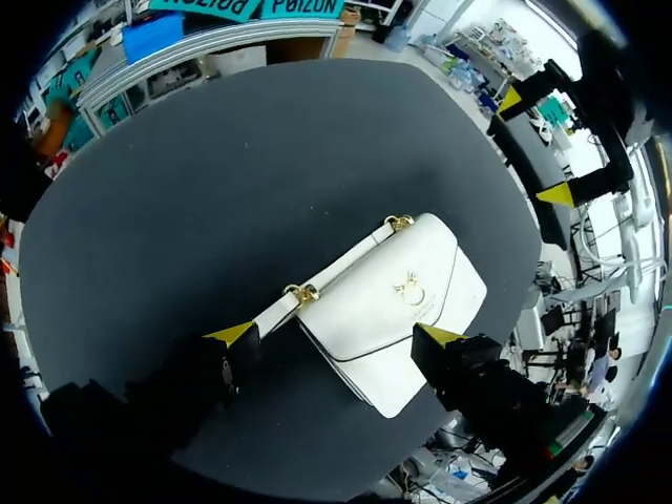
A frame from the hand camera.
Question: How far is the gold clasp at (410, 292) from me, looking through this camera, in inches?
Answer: Approximately 8.0 inches

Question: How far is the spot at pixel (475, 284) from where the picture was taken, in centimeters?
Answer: Approximately 23.6 centimeters

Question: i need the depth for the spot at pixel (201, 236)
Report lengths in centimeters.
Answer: Approximately 20.9 centimeters

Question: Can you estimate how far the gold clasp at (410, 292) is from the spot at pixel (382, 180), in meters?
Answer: Approximately 0.171 meters

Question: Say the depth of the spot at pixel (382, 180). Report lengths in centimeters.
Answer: Approximately 30.0 centimeters

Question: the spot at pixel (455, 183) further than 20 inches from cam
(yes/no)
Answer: No

